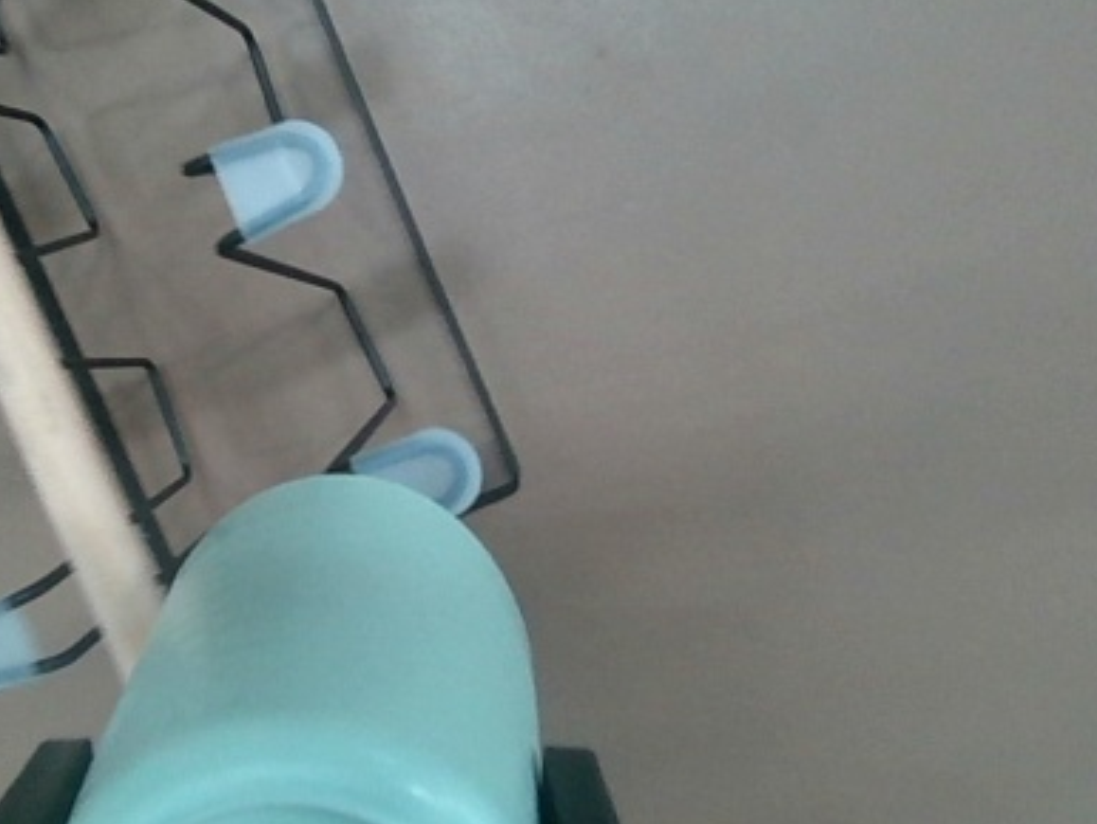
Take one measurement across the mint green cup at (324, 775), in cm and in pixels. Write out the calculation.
Physical size ≈ 5.3 cm
Edges: (92, 775), (535, 775)
Size in pixels = 535 - 92 = 443 px
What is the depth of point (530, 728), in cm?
15.4
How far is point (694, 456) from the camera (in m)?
0.370
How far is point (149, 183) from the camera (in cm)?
37.8
